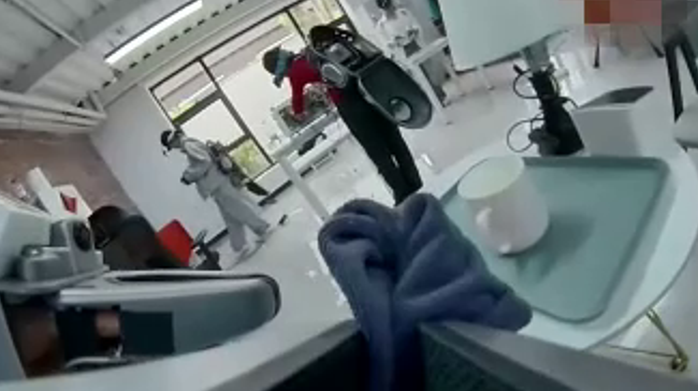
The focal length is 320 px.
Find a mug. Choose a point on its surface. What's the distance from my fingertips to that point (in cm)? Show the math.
Where the fingertips would meet: at (367, 310), depth ≈ 10.7 cm
Mug: at (497, 200), depth ≈ 33.5 cm
Ahead = object depth − fingertip depth = 33.5 − 10.7 = 22.8 cm
Right of the fingertips ≈ 12.4 cm
Down from the fingertips ≈ -0.7 cm
Straight-line distance = √(ahead² + right² + down²) = √(22.8² + 12.4² + (-0.7)²) = 26.0 cm
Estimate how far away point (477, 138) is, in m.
2.547
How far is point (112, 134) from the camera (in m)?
3.822
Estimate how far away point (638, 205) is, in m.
0.308
